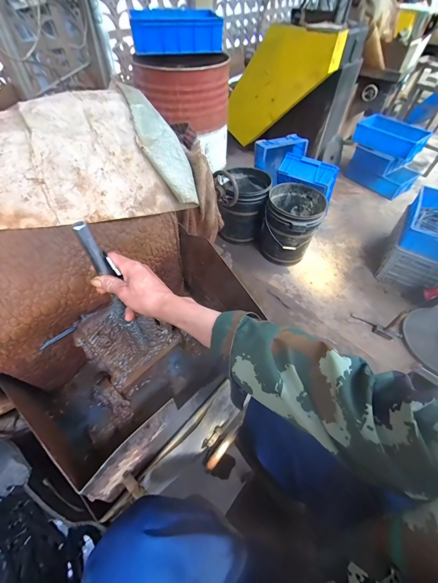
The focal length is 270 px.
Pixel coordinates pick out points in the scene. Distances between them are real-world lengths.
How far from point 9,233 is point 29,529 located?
20.72 inches

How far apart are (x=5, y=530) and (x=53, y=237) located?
1.739 ft

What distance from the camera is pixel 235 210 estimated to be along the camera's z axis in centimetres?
178.5

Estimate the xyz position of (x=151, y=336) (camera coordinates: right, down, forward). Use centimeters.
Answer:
(-14.7, 9.9, 58.3)

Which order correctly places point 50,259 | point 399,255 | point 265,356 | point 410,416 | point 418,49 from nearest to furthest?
point 410,416
point 265,356
point 50,259
point 399,255
point 418,49

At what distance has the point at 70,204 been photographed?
0.427m

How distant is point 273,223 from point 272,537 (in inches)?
57.34

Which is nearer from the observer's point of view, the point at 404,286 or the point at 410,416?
the point at 410,416

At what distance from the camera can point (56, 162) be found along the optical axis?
1.346ft

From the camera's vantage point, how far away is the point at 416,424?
0.699ft

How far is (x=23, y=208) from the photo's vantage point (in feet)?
1.288

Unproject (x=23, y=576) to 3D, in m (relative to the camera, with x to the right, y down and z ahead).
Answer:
(-0.332, 0.484, 0.453)

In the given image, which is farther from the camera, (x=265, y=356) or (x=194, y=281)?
(x=194, y=281)

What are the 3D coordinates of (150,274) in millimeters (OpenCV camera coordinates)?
(-104, -25, 406)

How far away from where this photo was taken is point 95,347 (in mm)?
496

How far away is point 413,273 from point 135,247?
5.853 feet

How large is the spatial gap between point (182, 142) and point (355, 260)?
1.813 meters

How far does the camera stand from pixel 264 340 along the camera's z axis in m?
0.324

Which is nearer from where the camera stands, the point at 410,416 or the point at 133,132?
the point at 410,416

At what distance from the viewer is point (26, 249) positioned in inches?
15.40

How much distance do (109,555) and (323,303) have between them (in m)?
1.619

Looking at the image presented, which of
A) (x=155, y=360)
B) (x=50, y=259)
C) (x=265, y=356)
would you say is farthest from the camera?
(x=155, y=360)

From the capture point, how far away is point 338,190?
254.7cm
